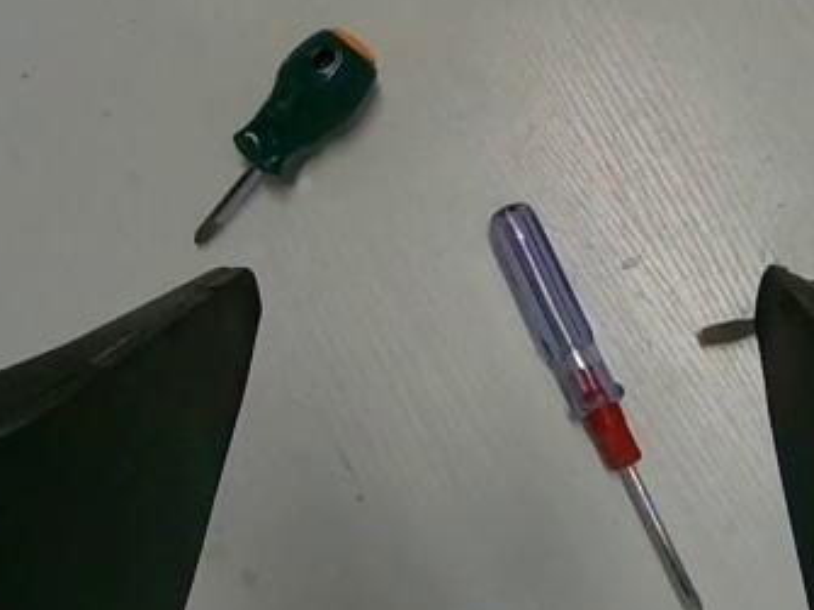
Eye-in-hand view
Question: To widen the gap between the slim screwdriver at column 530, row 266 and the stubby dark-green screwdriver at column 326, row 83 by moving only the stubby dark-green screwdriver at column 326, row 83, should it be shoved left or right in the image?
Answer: Left

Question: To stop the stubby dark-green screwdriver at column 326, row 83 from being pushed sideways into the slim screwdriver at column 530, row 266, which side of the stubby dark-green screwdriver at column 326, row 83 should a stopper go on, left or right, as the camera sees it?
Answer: Right

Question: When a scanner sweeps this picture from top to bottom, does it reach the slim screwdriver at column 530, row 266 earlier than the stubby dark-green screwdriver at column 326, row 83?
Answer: No

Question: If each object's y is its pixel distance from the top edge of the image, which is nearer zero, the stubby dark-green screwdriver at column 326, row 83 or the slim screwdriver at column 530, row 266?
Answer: The stubby dark-green screwdriver

